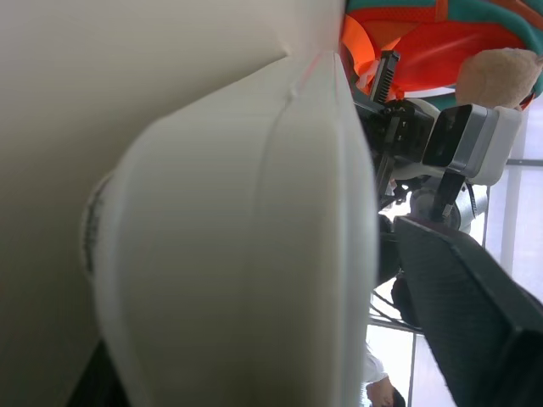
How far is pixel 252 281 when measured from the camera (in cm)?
5.9

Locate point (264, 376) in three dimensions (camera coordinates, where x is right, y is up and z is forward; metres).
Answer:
(-0.001, -0.030, 0.059)

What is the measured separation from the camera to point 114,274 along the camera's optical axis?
0.061 m

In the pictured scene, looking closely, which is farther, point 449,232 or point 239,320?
point 449,232

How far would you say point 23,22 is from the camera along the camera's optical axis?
0.066m

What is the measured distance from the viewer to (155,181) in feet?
0.210

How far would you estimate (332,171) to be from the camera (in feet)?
0.211

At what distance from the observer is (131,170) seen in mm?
67

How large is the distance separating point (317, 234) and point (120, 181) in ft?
0.132

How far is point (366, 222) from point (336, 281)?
0.050 feet

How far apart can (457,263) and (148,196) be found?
65mm

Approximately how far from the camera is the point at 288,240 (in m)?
0.060

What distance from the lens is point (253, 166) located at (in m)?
0.063

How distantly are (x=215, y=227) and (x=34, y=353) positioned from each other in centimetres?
5.6

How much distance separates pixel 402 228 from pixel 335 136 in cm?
4.7

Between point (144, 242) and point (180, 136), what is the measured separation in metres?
0.024

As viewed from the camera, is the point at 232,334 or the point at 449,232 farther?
the point at 449,232

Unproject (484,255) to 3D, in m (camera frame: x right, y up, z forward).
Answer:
(0.047, -0.011, 0.074)

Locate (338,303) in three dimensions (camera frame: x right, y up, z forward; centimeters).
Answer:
(1.2, -1.8, 6.1)

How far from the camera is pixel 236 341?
0.192 feet
